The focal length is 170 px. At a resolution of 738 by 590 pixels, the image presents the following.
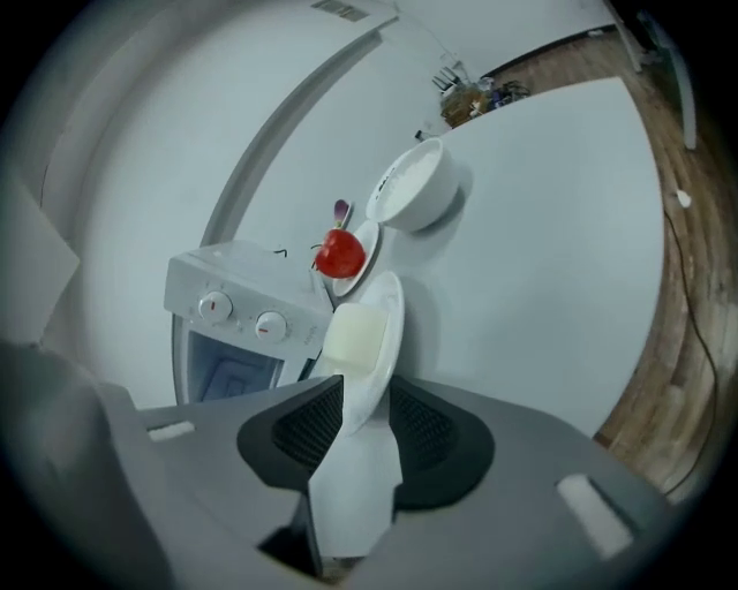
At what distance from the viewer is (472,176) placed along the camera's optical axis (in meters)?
0.132

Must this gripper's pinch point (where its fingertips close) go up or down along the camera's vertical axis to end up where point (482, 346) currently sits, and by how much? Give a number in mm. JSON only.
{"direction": "up", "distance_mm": 23}

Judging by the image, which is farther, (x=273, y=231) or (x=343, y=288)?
(x=273, y=231)

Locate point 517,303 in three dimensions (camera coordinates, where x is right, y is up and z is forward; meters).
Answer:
(0.078, -0.006, 0.075)

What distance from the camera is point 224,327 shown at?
20.0 cm

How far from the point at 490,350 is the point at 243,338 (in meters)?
0.285

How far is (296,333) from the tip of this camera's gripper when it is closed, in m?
0.156

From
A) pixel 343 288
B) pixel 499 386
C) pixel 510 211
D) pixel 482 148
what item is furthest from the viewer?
pixel 343 288

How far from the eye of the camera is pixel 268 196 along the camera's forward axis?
1062 mm

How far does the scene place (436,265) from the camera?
5.48 inches

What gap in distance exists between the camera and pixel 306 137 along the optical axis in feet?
3.353

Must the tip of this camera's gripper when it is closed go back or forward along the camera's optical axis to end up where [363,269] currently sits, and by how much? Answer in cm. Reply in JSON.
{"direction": "forward", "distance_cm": 13.7}

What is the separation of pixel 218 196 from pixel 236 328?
1.187 meters

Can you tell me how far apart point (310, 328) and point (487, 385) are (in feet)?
0.711

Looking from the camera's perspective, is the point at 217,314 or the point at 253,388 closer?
the point at 217,314

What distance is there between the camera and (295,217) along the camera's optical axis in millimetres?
1173

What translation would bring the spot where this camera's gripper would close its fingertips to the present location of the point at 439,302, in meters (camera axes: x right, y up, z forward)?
(0.060, 0.045, 0.017)

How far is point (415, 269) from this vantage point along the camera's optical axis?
16.2 centimetres

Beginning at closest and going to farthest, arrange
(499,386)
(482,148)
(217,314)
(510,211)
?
1. (499,386)
2. (510,211)
3. (482,148)
4. (217,314)

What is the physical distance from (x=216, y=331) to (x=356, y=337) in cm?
23.6

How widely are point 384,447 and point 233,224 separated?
1472mm

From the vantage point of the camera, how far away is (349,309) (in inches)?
5.36

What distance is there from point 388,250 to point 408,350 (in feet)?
0.440

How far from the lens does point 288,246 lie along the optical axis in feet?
3.971

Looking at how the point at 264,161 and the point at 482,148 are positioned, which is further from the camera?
the point at 264,161

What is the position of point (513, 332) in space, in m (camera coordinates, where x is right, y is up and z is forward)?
(0.074, -0.021, 0.072)

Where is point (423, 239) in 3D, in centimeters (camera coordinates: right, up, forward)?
(5.6, 5.3, 16.7)
